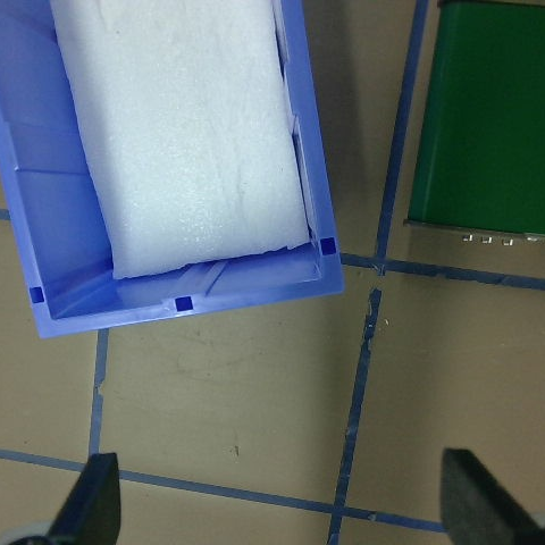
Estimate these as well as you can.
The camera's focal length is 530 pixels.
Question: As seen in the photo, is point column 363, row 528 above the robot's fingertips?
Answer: no

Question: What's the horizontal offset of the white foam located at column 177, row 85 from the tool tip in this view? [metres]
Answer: left 0.060

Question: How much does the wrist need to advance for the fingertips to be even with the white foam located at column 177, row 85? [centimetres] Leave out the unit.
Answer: 27.9

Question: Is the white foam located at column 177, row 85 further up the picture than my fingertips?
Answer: yes

